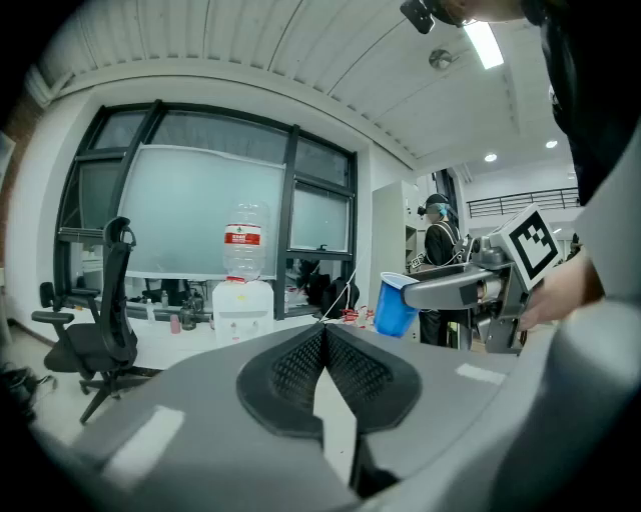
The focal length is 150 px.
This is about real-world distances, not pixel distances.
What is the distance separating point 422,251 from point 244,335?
5.335 ft

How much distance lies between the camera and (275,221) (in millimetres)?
1420

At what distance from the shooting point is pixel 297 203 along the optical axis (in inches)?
59.95

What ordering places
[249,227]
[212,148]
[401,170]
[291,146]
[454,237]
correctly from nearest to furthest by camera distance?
[249,227] → [454,237] → [212,148] → [291,146] → [401,170]

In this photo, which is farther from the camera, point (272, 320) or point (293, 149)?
point (293, 149)

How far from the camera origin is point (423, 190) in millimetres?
2339

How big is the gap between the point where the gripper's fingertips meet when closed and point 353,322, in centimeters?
120.5

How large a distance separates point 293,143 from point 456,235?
5.724 ft

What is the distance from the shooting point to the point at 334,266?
1.867 metres

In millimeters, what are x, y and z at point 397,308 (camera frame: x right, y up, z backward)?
(89, -65, -164)

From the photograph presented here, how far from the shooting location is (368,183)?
1669 mm

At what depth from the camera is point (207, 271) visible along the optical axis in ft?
3.686

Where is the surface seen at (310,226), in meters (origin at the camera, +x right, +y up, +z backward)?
(-0.119, 0.301, -1.605)

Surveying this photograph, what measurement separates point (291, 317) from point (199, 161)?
174.5cm

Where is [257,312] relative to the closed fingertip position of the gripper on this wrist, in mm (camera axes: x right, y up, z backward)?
(-321, -232, -570)

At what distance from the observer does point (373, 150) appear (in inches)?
66.05

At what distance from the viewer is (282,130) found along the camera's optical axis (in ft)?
4.640

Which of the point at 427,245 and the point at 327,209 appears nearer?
the point at 427,245

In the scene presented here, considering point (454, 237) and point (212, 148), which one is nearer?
point (454, 237)

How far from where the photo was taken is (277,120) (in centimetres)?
131.0

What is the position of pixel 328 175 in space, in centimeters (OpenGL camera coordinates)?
(7.3, 97.2, -173.2)

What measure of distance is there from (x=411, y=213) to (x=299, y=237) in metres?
1.127

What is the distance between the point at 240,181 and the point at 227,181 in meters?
0.120

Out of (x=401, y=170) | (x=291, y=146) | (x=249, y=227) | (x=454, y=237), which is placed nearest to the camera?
(x=249, y=227)

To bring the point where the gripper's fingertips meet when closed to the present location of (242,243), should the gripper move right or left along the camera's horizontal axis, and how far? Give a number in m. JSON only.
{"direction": "left", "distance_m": 0.390}

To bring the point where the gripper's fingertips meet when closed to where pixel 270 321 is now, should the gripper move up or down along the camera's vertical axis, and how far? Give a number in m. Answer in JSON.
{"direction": "down", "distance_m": 0.290}

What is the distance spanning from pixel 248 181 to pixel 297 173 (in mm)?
494
